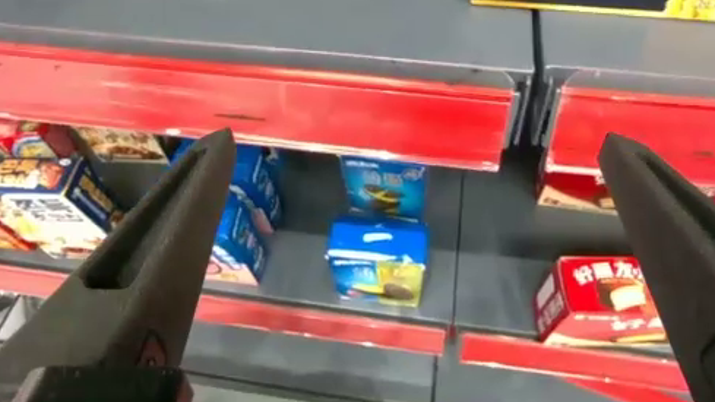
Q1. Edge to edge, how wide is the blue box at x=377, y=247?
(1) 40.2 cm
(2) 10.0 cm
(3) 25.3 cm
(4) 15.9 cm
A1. 2

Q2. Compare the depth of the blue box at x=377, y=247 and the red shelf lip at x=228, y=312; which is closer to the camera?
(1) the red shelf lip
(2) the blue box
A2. 2

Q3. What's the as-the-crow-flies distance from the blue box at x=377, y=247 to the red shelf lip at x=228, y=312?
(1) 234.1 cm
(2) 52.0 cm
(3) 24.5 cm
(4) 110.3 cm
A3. 3

